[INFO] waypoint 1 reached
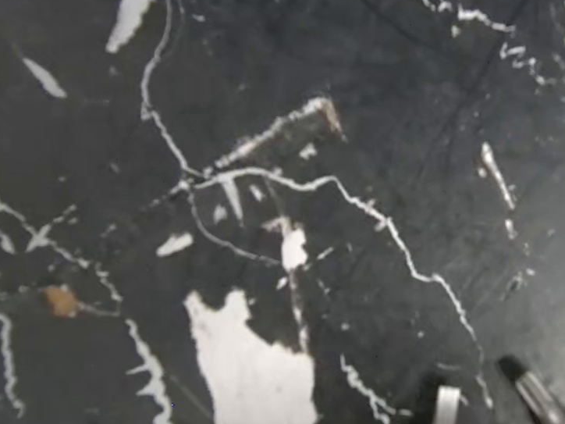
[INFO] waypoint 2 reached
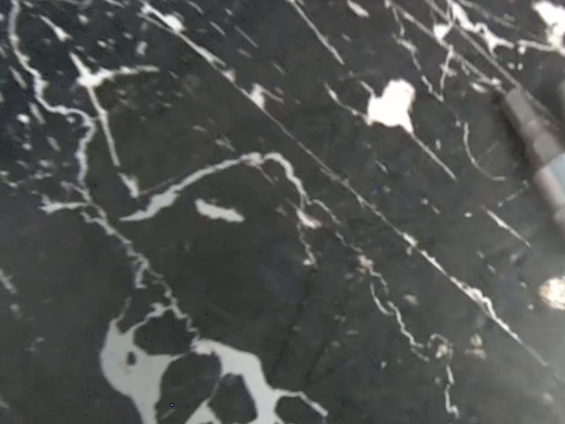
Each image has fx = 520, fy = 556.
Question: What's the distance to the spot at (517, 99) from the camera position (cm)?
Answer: The spot at (517, 99) sits about 10 cm away.

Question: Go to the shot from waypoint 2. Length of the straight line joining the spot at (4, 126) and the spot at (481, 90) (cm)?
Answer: My estimate is 11 cm.

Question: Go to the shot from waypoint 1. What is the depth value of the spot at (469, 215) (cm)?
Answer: Estimated at 9 cm.

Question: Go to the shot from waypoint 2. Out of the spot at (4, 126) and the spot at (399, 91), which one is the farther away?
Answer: That would be the spot at (4, 126).

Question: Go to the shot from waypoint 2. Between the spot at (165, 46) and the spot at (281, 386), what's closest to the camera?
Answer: Should be the spot at (281, 386).

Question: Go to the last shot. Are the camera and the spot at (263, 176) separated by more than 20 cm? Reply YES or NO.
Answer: NO

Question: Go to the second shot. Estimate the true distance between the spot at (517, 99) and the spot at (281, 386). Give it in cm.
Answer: Roughly 7 cm in a straight line.

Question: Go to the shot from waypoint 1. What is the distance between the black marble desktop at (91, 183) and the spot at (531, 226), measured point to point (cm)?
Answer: That's roughly 8 cm.

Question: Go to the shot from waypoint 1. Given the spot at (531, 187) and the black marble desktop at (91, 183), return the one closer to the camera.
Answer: Pretty sure it's the spot at (531, 187).

